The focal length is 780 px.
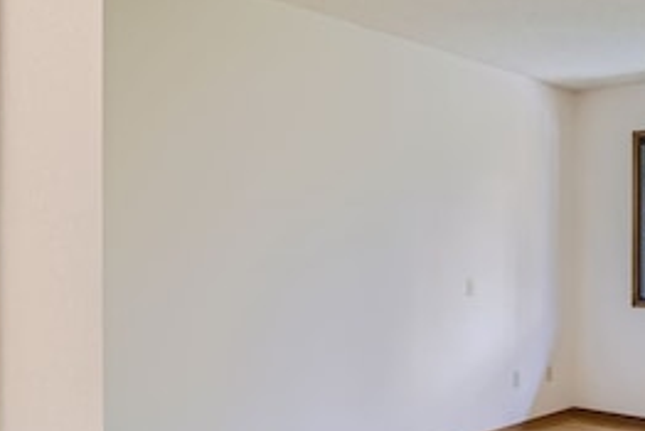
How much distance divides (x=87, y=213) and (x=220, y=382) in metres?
2.22

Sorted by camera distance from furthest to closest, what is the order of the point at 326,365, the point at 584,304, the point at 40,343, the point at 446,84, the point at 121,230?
the point at 584,304
the point at 446,84
the point at 326,365
the point at 121,230
the point at 40,343

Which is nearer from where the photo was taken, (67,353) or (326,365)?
(67,353)

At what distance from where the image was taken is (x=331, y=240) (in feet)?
13.3

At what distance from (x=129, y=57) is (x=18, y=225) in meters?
2.07

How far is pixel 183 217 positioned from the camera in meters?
3.50

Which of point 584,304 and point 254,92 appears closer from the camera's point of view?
point 254,92

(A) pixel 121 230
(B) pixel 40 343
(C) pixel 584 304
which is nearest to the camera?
(B) pixel 40 343

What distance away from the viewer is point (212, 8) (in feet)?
12.0

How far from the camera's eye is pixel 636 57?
15.2 ft

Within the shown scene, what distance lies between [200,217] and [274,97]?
28.1 inches

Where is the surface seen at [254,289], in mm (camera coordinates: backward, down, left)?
(-3728, 351, 299)

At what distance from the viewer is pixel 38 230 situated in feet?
4.75

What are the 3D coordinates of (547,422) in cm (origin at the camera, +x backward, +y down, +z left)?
(-524, 145, -158)

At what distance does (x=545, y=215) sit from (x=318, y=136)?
218cm

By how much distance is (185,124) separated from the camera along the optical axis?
3.53 meters

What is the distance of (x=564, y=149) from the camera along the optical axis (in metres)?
5.62

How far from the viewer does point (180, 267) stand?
137 inches

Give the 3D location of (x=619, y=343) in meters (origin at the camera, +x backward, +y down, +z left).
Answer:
(-5.34, 0.92, -2.14)

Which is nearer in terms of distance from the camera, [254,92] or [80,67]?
[80,67]

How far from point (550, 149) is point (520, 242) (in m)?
0.78

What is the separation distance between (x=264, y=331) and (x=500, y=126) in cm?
228

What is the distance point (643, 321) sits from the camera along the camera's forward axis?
5196 millimetres
